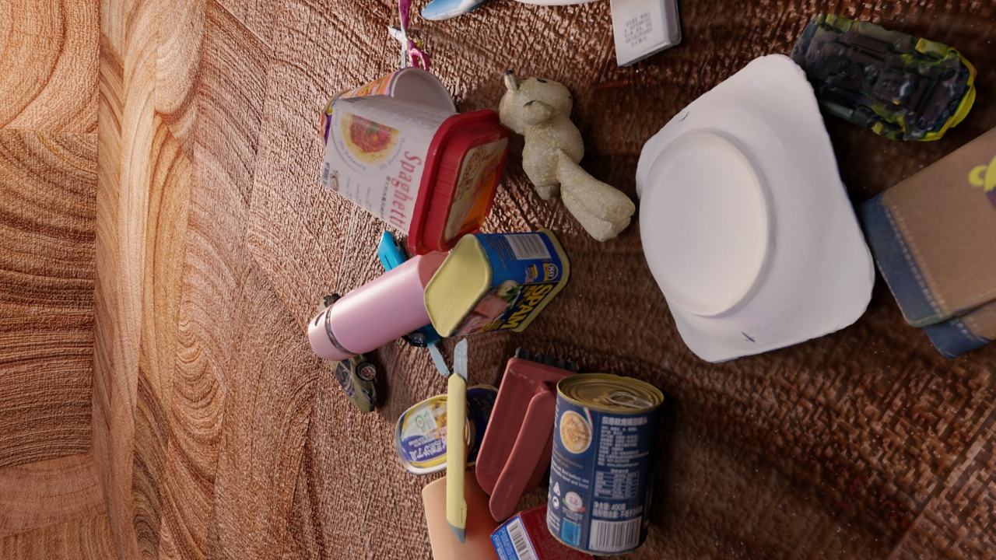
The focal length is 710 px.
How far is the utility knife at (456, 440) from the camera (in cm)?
62.8
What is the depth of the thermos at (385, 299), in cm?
74.3
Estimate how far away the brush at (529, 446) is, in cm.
58.7
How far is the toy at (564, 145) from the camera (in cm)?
54.1
